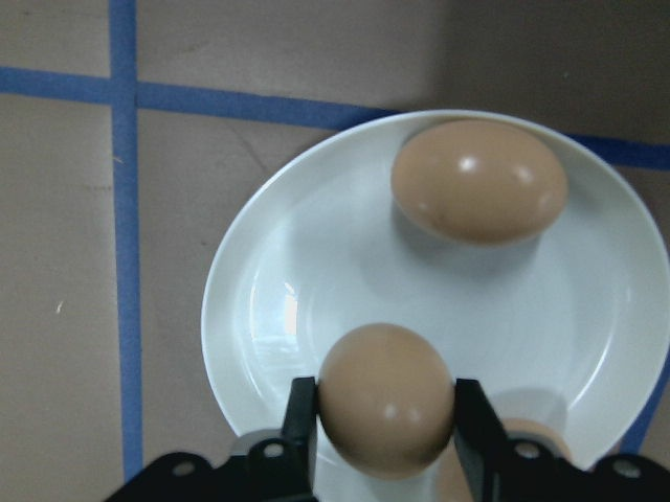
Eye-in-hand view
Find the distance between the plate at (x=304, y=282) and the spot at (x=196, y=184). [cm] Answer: 5.9 centimeters
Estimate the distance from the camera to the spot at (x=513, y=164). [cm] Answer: 15.3 centimeters
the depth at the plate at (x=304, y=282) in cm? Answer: 20.2 centimeters
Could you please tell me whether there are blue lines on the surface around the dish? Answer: Yes, there are blue lines on the surface.
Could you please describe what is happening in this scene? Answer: A black gripper is holding a brown, egg-shaped object above a round white plate. Another similar object rests near the far edge of the plate, and a third is partly hidden beneath the gripper. The plate sits on a brownish surface marked with crossing strips of blue tape.
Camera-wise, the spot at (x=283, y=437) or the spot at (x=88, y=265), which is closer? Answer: the spot at (x=283, y=437)
